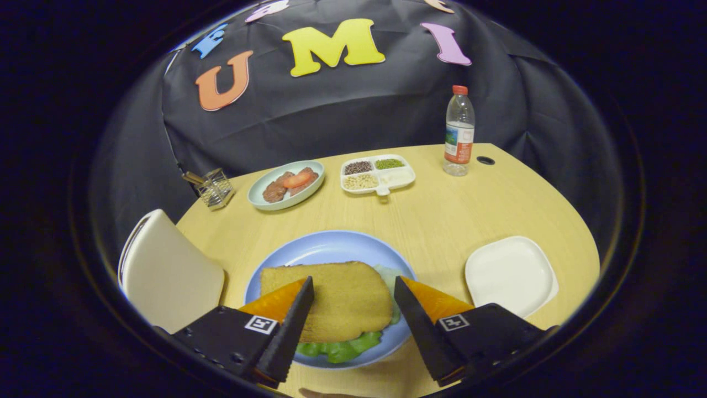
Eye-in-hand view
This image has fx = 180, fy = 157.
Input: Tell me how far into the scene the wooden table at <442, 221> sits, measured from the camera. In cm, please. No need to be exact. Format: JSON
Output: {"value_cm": 27}
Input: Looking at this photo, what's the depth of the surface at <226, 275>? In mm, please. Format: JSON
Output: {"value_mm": 214}
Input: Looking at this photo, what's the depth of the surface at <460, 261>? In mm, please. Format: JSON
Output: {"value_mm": 197}
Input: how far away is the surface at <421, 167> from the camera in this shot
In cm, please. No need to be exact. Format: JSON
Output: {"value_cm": 42}
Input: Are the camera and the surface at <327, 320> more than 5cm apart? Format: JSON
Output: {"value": true}
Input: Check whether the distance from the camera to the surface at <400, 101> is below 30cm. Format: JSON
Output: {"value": false}
